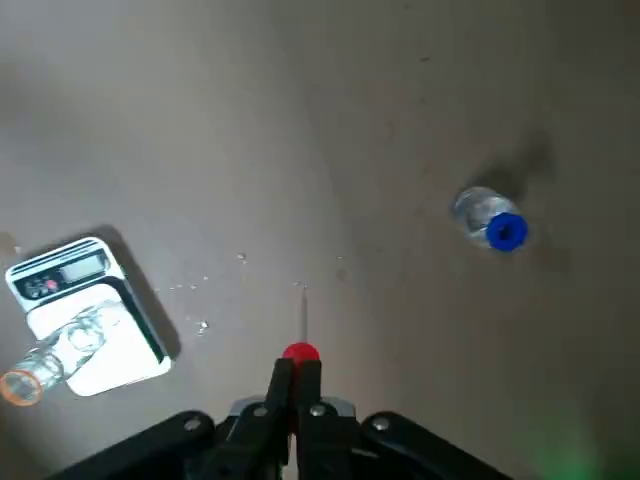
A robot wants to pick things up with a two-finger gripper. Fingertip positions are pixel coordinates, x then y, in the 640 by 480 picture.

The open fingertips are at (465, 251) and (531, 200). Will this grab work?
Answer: Yes

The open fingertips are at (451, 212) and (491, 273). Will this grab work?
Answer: No

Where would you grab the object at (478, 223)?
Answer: [[485, 261], [510, 187]]

